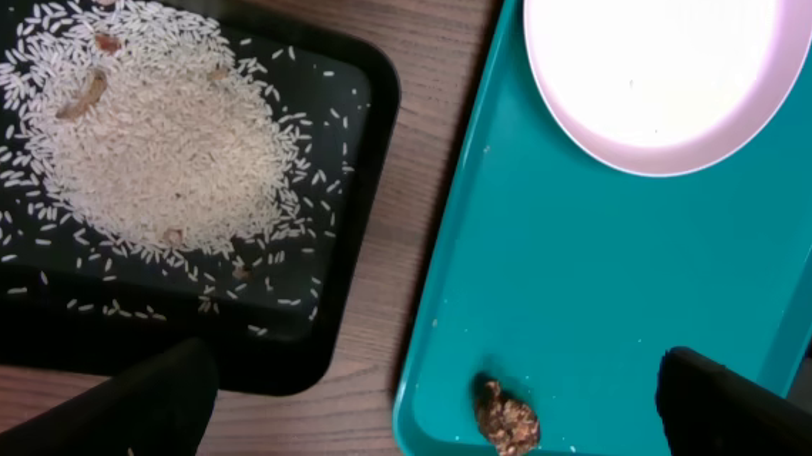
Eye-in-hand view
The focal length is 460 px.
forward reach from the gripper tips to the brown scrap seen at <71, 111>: 147 mm.
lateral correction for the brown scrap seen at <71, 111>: Left.
